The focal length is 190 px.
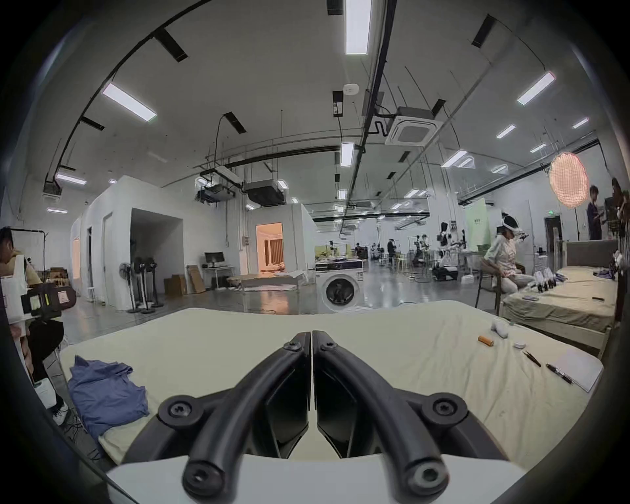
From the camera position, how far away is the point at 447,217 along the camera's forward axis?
5.92m

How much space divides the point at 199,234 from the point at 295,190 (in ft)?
18.23

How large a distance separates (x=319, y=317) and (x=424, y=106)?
21.902 ft

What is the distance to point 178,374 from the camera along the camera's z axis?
0.42 meters

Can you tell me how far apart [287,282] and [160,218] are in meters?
4.89

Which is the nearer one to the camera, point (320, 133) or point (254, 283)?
point (254, 283)

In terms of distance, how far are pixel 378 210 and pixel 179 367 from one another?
966.9 cm

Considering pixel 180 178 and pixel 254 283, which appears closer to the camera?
pixel 254 283

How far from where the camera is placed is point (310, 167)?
27.943 feet

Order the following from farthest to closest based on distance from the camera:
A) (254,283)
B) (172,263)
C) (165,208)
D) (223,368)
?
(172,263) > (165,208) > (254,283) > (223,368)

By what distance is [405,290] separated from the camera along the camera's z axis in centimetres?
392.1

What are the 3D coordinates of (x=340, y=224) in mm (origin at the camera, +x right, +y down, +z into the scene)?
(1228, -1331, 8873)

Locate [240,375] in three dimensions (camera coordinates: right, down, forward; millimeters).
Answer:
(-241, 396, 487)

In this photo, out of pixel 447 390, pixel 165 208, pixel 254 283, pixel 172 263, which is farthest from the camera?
pixel 172 263

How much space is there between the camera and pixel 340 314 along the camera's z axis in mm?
1082

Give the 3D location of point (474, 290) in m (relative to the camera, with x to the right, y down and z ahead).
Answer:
(3.204, 0.766, 2.813)

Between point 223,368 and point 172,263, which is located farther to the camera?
point 172,263

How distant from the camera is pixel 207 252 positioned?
590.6 cm

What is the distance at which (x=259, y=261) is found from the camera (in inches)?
292.29

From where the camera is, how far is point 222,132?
16.555 ft

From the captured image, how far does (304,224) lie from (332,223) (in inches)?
70.62

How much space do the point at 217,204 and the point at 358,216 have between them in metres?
6.34

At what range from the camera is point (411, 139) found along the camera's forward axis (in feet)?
10.56
